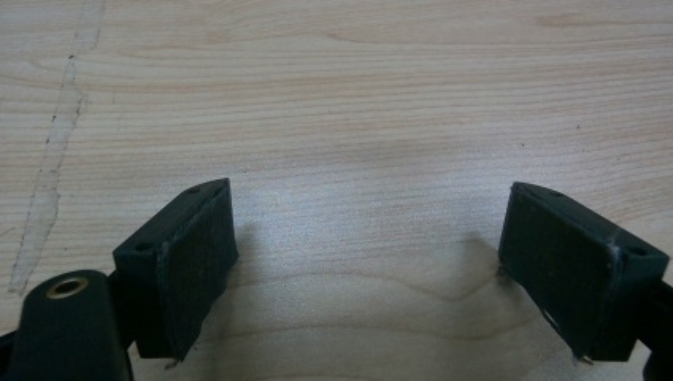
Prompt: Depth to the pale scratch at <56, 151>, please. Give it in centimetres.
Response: 11.5 centimetres

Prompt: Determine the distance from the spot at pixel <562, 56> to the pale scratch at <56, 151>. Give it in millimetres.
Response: 189 millimetres

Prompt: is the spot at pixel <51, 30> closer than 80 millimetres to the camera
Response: no

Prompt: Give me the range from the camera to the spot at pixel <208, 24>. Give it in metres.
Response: 0.143 metres

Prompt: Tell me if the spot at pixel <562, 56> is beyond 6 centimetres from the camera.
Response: yes

